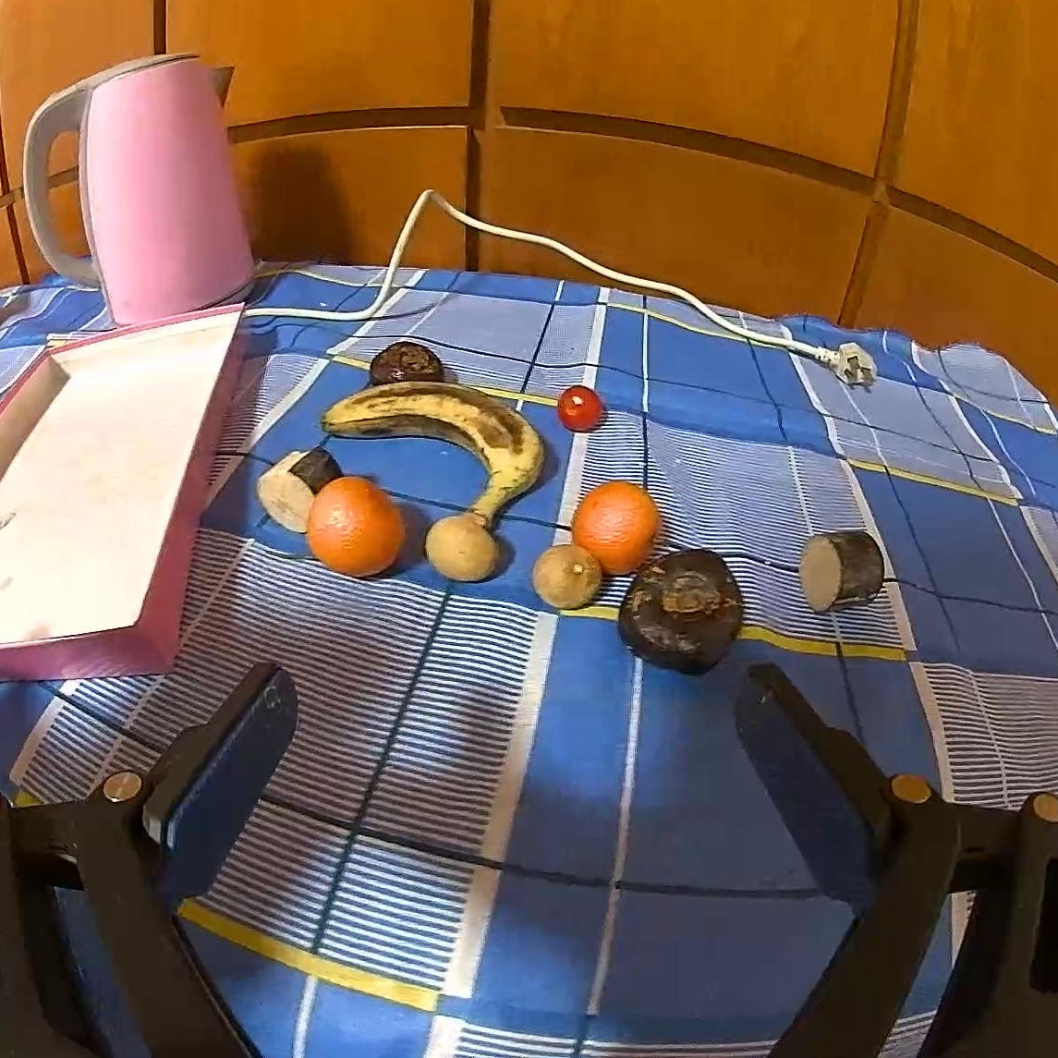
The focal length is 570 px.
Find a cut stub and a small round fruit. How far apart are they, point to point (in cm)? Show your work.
Cut stub: pixel (842, 567), depth ≈ 21.0 cm
Small round fruit: pixel (354, 526), depth ≈ 21.2 cm
Offset in the image plane ≈ 20.0 cm
Depth offset = 21.2 - 21.0 = 0.2 cm
Straight-line distance = √(offset in the image plane² + depth offset²) = √(20.0² + 0.2²) = 20.0 cm
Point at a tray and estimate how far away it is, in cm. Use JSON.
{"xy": [52, 542], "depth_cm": 21.7}
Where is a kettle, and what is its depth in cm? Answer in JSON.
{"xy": [159, 200], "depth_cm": 33.4}
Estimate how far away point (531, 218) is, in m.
0.495
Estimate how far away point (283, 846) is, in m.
0.138
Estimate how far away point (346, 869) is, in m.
0.136
